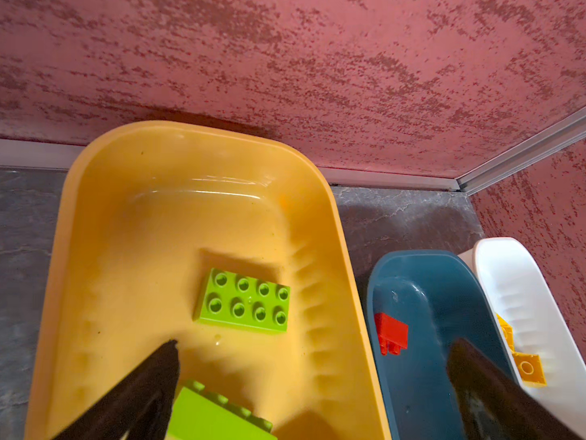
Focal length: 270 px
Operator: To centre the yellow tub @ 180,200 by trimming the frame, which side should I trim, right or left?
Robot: Right.
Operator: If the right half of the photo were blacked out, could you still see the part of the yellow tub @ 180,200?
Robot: Yes.
